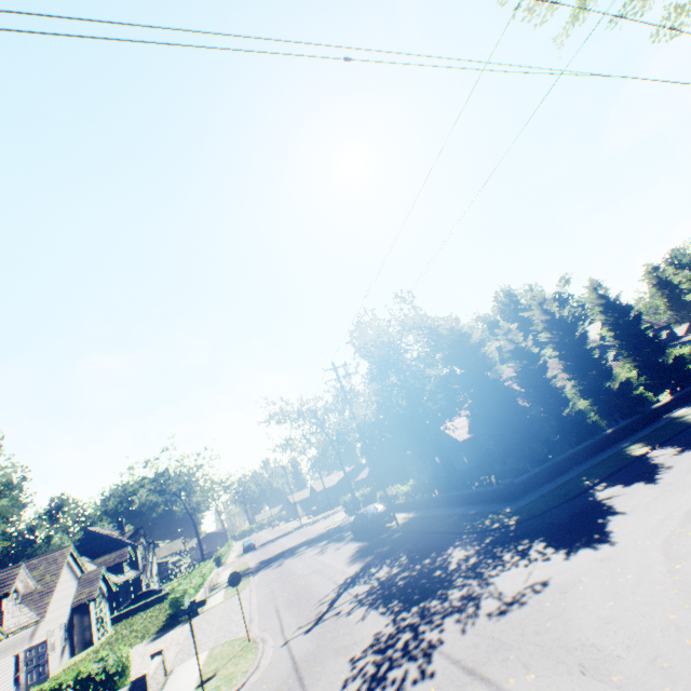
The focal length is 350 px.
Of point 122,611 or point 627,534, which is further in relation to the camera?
point 122,611

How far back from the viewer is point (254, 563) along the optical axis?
36.7 metres

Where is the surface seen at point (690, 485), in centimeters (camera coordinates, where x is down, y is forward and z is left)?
(410, 1012, -1011)

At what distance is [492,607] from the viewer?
26.5 ft

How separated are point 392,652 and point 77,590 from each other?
34.4m

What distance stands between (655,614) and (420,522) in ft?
53.1

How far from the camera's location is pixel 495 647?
6.63m

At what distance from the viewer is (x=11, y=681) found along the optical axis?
64.4 ft

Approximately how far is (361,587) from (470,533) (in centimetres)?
499

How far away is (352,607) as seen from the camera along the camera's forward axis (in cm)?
1185

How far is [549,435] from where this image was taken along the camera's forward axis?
18469mm

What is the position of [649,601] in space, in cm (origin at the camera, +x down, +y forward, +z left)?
(450, 607, -534)

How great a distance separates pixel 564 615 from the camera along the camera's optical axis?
21.9 ft

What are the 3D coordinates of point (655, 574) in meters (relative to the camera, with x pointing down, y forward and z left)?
(4.46, 6.72, -6.04)

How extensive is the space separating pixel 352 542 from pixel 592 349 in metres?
21.1

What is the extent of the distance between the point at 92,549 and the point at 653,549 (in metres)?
60.6

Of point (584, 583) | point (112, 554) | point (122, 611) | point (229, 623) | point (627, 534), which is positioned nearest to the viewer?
point (584, 583)

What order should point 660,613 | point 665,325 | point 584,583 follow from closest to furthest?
point 660,613 < point 584,583 < point 665,325

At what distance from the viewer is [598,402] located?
21.7 m

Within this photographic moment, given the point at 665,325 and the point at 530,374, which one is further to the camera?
the point at 665,325

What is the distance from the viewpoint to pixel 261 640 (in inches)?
487

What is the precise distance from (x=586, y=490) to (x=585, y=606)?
8594 millimetres

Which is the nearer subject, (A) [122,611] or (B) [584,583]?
(B) [584,583]
